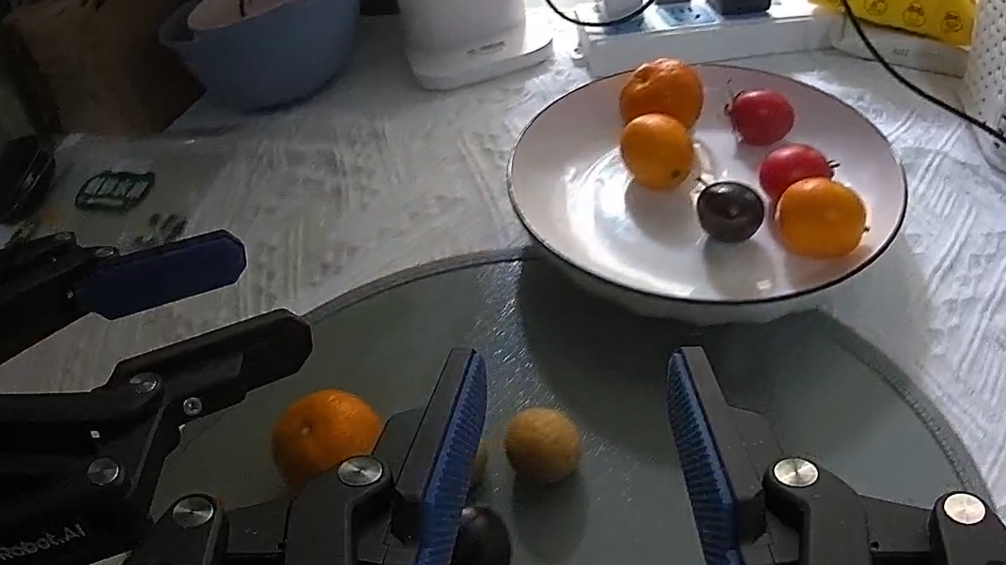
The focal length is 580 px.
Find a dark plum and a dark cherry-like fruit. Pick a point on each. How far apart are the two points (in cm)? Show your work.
Dark plum: at (730, 210), depth ≈ 22.3 cm
Dark cherry-like fruit: at (483, 546), depth ≈ 14.3 cm
Offset in the image plane ≈ 12.9 cm
Depth offset = 22.3 − 14.3 = 8.0 cm
Straight-line distance = √(offset in the image plane² + depth offset²) = √(12.9² + 8.0²) = 15.2 cm
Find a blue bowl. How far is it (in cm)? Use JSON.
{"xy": [265, 35], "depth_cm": 32.2}
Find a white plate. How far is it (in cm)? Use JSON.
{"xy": [565, 208], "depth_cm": 26.1}
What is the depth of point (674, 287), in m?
0.220
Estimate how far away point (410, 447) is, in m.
0.087
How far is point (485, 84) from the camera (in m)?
0.377
